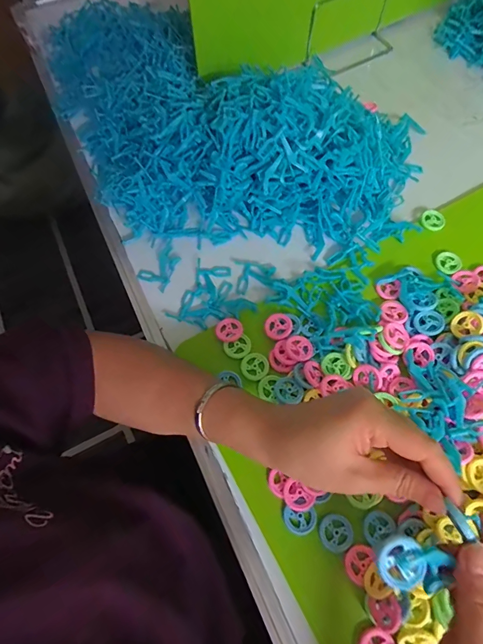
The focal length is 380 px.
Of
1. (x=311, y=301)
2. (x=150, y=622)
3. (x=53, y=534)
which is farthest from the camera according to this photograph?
(x=311, y=301)

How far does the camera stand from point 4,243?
1.08 m

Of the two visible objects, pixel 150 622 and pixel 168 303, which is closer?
pixel 150 622

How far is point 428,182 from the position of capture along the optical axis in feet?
1.65

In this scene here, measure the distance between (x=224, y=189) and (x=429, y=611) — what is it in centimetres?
42.8

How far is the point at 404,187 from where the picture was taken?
1.625ft

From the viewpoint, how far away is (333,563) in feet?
1.13

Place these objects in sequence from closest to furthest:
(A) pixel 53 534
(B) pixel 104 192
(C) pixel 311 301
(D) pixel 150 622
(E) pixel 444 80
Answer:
1. (A) pixel 53 534
2. (D) pixel 150 622
3. (C) pixel 311 301
4. (B) pixel 104 192
5. (E) pixel 444 80

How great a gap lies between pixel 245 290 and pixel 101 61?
17.97 inches

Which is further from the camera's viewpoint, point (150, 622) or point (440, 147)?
point (440, 147)

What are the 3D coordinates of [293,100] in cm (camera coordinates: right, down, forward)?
(5.5, -23.2, 39.9)

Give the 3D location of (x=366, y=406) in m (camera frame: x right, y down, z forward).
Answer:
(0.085, 0.057, 0.259)

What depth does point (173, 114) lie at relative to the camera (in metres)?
0.43

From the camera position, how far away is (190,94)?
1.531 ft

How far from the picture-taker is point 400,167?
1.653 feet

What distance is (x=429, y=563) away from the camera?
0.23 meters

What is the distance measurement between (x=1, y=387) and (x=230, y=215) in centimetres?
31.2

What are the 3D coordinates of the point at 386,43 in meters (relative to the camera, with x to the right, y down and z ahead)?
(0.235, -0.449, 0.614)

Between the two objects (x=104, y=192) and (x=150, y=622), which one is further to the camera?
(x=104, y=192)

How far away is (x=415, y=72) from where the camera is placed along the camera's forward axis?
58.5 cm

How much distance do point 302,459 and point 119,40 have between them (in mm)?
686

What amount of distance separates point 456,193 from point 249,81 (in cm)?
30.2

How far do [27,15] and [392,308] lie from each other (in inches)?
30.42
